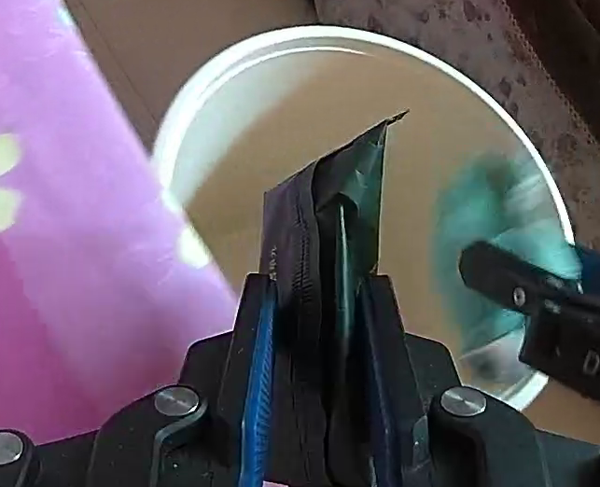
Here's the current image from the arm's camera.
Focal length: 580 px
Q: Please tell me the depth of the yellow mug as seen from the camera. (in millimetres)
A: The camera can't see the yellow mug from here.
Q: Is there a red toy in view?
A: No
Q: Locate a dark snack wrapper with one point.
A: column 332, row 221
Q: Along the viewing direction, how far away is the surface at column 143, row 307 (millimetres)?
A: Estimated at 160 mm.
